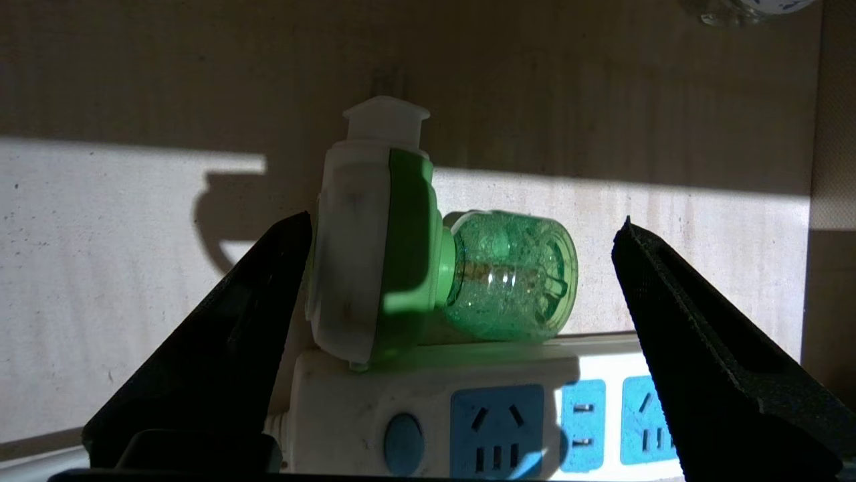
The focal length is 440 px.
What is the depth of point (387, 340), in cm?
12.5
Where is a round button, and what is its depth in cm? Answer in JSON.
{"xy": [402, 441], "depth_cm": 13.9}
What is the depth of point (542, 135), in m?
0.180
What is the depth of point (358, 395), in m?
0.137
